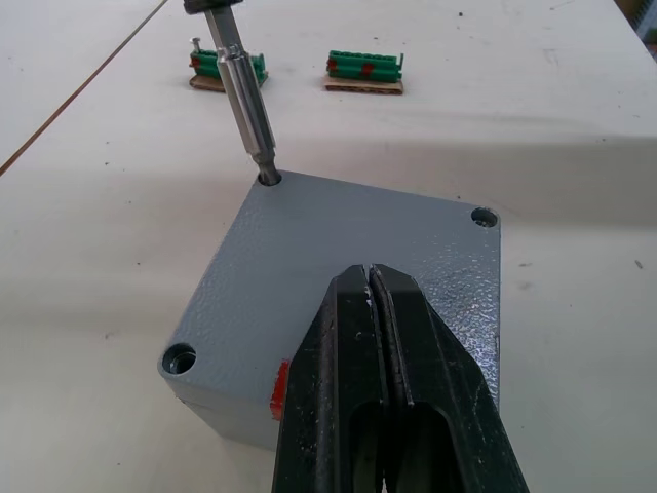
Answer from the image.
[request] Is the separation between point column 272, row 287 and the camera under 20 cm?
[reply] Yes.
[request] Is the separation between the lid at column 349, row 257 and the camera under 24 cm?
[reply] Yes.
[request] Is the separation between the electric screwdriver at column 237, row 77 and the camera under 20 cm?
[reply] Yes.
